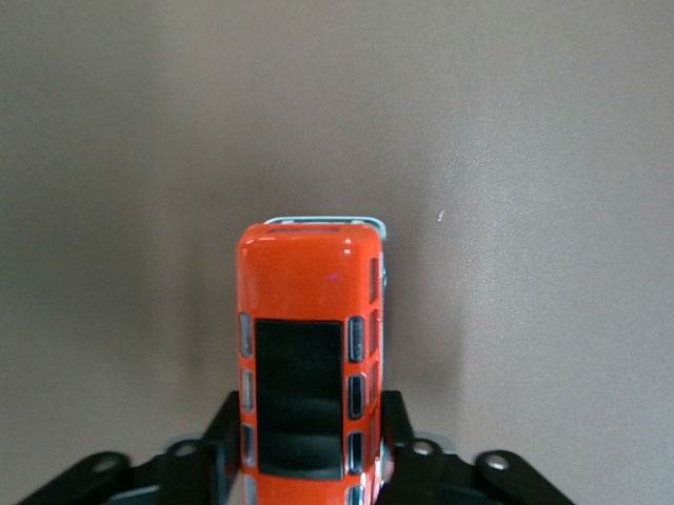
Camera-wise, point column 658, row 202 or point column 119, row 69, which is closer?
Point column 658, row 202.

What distance is point column 256, row 417 from the camera at, in centimetres?
Roughly 13.0 centimeters.

Can you see the bus? (Y/N)
Y.

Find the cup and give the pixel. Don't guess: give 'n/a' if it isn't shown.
n/a

